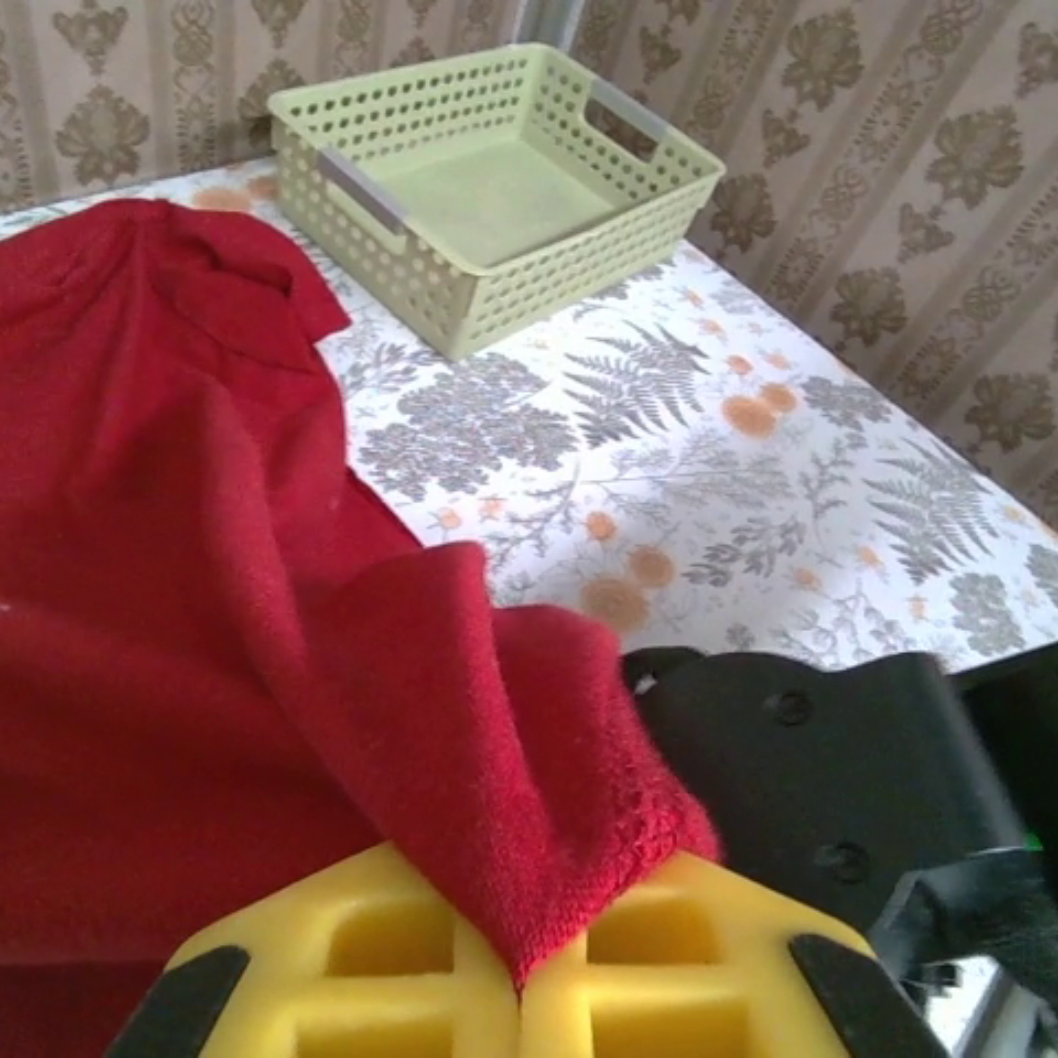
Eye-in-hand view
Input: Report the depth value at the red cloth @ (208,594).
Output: About 305 mm
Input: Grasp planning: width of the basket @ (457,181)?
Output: About 316 mm
